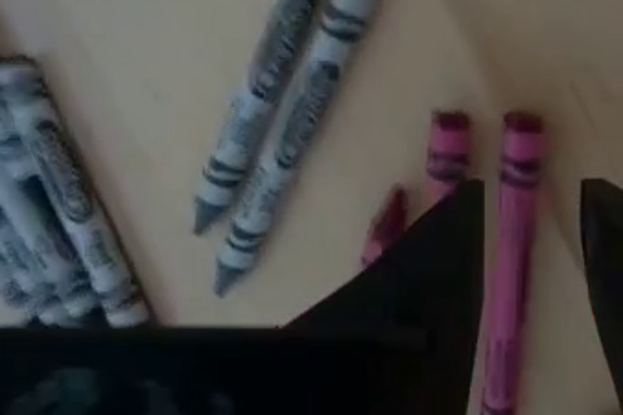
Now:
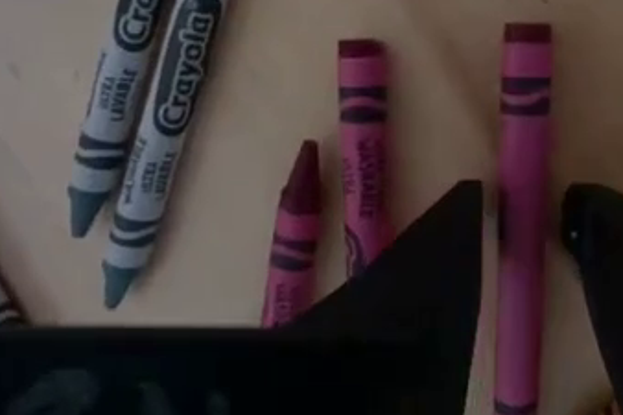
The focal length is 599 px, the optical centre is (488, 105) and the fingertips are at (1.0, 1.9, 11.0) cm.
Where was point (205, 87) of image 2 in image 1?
[316, 134]
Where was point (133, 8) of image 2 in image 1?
[268, 65]
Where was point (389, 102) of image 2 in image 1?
[470, 167]
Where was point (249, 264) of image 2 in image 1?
[335, 275]
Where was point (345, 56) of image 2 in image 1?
[437, 125]
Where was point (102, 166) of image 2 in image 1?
[225, 186]
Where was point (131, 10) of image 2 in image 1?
[266, 66]
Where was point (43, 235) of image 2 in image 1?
[167, 231]
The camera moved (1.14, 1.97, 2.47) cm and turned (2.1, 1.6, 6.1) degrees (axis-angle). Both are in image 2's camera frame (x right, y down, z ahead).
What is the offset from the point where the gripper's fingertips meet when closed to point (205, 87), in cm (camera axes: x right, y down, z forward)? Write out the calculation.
In image 1: (316, 134)
Lens distortion: small
With the camera's turn undone = (316, 134) rotated by (-2.1, -1.6, -6.1) degrees = (303, 176)
Parallax in x = 303 − 205 = 98 px
Pixels from centre = 303 − 488 = -185 px
Depth = (focal length × move right − pixels from centre × move ahead) ÷ parallax = (599 × 1.14 − (-185) × 2.47) ÷ 98 = (682.86 − (-456.95)) ÷ 98 = 1139.81 ÷ 98 = 11.6 cm
Right of the camera = (x − centre x) × depth ÷ focal length = (205 − 488) × 11.6 ÷ 599 = -5.5 cm
Down from the camera = (y − centre y) × depth ÷ focal length = (87 − 105) × 11.6 ÷ 599 = -0.3 cm
Offset = (right, down, depth) − fingertips = (-5.5, -0.3, 11.6) − (1.0, 1.9, 11.0) = (-6.5, -2.2, 0.6) cm
Between the fingers? no
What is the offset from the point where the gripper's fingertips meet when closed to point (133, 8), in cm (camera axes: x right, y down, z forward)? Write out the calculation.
In image 1: (268, 65)
Lens distortion: small
With the camera's turn undone = (268, 65) rotated by (-2.1, -1.6, -6.1) degrees = (247, 111)
Parallax in x = 247 − 133 = 114 px
Pixels from centre = 247 − 488 = -241 px
Depth = (focal length × move right − pixels from centre × move ahead) ÷ parallax = (599 × 1.14 − (-241) × 2.47) ÷ 114 = (682.86 − (-595.27)) ÷ 114 = 1278.13 ÷ 114 = 11.2 cm
Right of the camera = (x − centre x) × depth ÷ focal length = (133 − 488) × 11.2 ÷ 599 = -6.6 cm
Down from the camera = (y − centre y) × depth ÷ focal length = (8 − 105) × 11.2 ÷ 599 = -1.8 cm
Offset = (right, down, depth) − fingertips = (-6.6, -1.8, 11.2) − (1.0, 1.9, 11.0) = (-7.6, -3.7, 0.2) cm
Between the fingers? no
